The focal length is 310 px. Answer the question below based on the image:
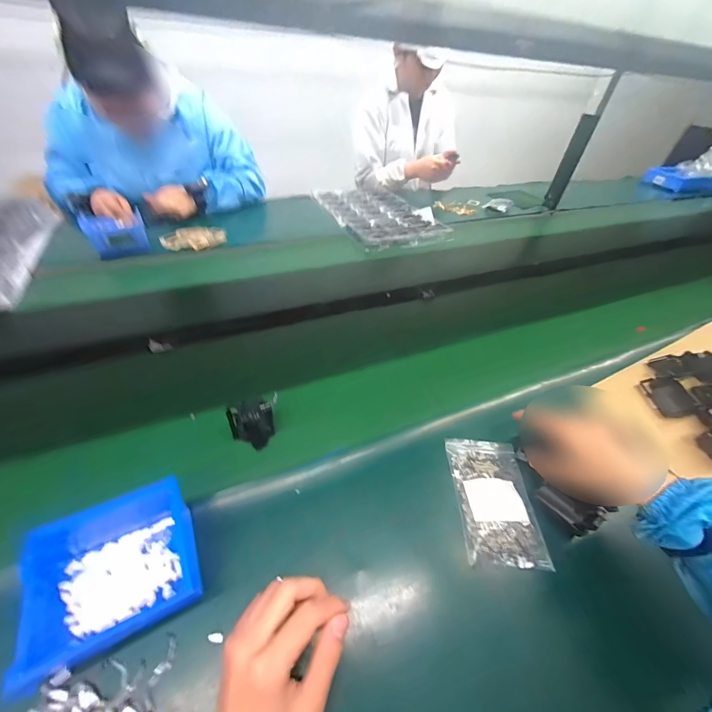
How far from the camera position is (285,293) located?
1091 millimetres

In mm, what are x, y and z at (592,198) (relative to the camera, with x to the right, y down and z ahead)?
(1291, -860, 1701)

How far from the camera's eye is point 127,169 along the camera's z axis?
926 mm

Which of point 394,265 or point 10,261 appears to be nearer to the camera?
point 10,261

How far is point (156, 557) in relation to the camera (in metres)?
0.32

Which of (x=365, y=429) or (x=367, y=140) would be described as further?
(x=367, y=140)

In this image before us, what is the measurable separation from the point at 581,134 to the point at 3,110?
7.197 feet

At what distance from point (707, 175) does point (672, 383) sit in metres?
1.69

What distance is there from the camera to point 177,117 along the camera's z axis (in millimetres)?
912

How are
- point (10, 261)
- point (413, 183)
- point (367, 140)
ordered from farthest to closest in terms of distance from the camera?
1. point (413, 183)
2. point (367, 140)
3. point (10, 261)

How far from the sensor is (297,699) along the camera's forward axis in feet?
0.72

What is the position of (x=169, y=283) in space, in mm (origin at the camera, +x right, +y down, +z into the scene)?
(-483, -187, 805)

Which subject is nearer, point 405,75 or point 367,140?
point 405,75

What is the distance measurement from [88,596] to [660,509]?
54.5 cm

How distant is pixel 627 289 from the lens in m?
0.89

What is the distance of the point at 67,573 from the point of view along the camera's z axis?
0.30 meters

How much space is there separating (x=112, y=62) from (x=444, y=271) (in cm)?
102.4

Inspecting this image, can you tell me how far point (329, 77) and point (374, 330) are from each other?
3.644ft

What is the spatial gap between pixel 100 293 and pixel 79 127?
0.53 metres

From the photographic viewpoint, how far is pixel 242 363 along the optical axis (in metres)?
0.66

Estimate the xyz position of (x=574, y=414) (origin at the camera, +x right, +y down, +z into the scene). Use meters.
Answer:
(0.413, 0.110, 0.587)

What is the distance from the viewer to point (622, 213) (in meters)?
1.60

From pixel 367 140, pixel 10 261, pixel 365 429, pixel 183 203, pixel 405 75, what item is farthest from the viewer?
pixel 367 140
